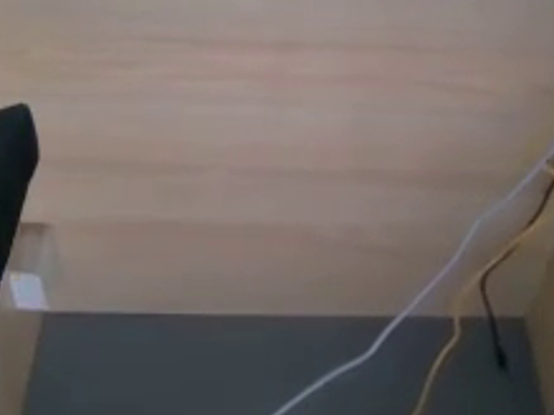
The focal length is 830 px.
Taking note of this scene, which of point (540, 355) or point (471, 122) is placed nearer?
point (471, 122)

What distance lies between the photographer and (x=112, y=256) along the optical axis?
1.135 m

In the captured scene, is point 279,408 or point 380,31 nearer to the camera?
point 380,31

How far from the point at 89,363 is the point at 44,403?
0.256 ft

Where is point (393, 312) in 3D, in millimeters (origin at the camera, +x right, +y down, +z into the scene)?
(169, 157, 1241)

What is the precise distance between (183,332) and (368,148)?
40.9 centimetres

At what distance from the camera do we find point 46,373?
3.797ft

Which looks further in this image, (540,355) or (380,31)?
(540,355)

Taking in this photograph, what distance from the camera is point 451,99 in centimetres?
93.4

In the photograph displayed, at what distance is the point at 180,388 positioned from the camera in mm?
1158

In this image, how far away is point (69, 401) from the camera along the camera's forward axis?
113.9 centimetres

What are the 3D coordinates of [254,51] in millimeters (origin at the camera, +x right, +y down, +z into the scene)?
(-26, -163, 883)

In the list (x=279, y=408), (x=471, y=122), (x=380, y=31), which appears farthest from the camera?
(x=279, y=408)

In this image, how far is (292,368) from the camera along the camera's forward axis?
3.879 feet

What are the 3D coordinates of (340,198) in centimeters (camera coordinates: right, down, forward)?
(7.7, -0.9, 105.4)

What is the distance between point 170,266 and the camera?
1.153 meters

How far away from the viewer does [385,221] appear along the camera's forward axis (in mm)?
1087

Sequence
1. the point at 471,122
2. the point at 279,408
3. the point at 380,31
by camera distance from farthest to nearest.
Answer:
the point at 279,408 > the point at 471,122 > the point at 380,31

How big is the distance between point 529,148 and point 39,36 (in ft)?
1.870

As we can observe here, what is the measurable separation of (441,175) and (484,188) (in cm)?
6.2

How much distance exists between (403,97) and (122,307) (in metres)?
0.539

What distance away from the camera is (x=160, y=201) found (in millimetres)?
1053

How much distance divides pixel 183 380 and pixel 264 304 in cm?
15.8
